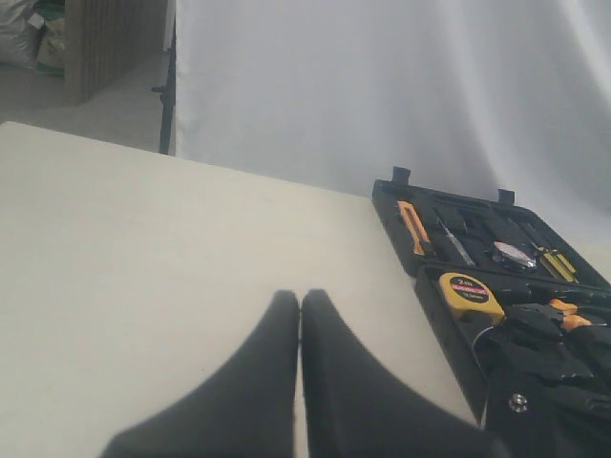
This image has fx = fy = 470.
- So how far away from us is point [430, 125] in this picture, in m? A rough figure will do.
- 0.67m
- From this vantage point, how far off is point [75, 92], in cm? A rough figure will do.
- 212cm
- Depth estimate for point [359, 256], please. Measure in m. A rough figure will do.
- 0.51m
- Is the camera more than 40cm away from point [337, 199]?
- Yes
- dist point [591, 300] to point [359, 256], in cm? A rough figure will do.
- 23cm
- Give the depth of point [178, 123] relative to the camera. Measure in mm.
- 694mm
